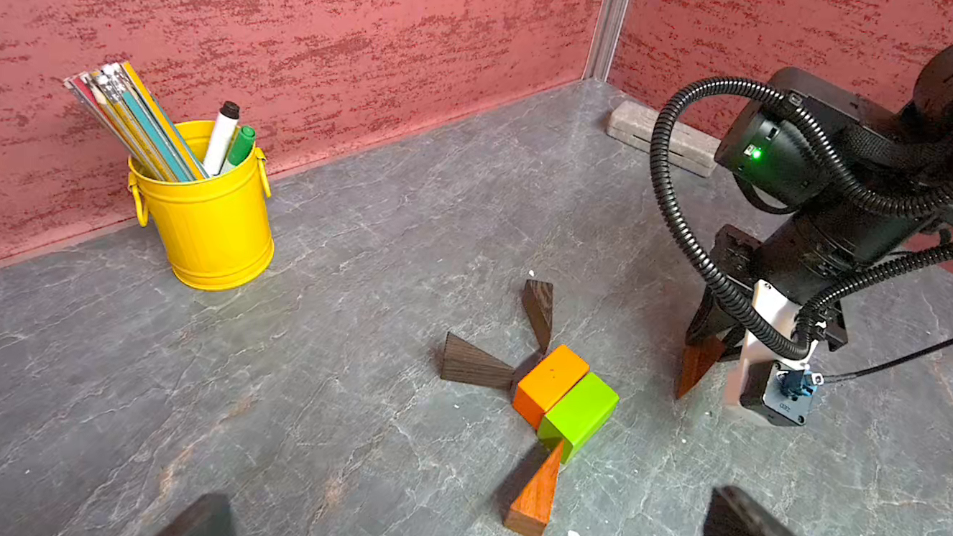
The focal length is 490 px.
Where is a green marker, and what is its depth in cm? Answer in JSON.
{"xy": [242, 145], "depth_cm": 41.7}
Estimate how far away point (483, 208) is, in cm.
58.5
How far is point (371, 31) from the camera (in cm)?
58.9
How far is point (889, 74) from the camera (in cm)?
62.0
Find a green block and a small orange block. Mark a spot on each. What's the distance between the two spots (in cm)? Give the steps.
Green block: at (578, 414), depth ~ 37.0 cm
Small orange block: at (549, 381), depth ~ 38.8 cm
Gap across the image ~ 2.7 cm
Depth gap = 38.8 - 37.0 = 1.8 cm
Distance = sqrt(gap across the image**2 + depth gap**2) = sqrt(2.7**2 + 1.8**2) = 3.2 cm
